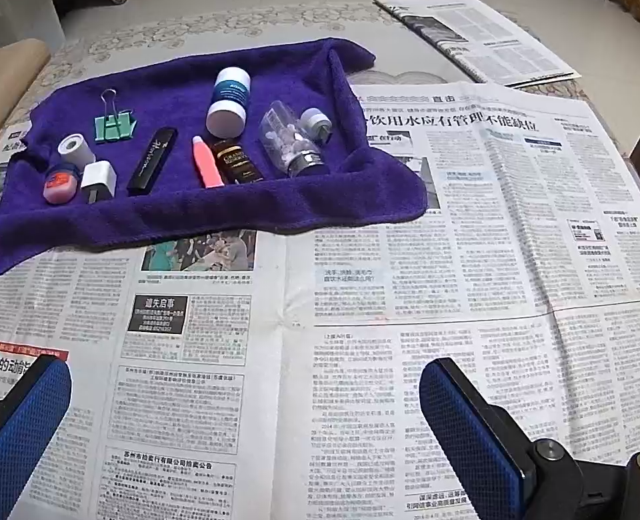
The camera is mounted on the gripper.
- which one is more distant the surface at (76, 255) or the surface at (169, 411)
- Seen from the camera, of the surface at (76, 255) and the surface at (169, 411) the further one is the surface at (76, 255).
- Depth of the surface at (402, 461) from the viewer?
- In this image, the depth of the surface at (402, 461) is roughly 22.5cm.
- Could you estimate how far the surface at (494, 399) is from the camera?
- The range from the camera to the surface at (494, 399) is 24.3cm.
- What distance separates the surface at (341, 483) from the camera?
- The image puts the surface at (341, 483) at a depth of 21.8cm.
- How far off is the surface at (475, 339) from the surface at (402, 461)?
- Between the surface at (402, 461) and the surface at (475, 339), the distance is 9.6cm.
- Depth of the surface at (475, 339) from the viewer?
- The surface at (475, 339) is at a depth of 26.6cm.
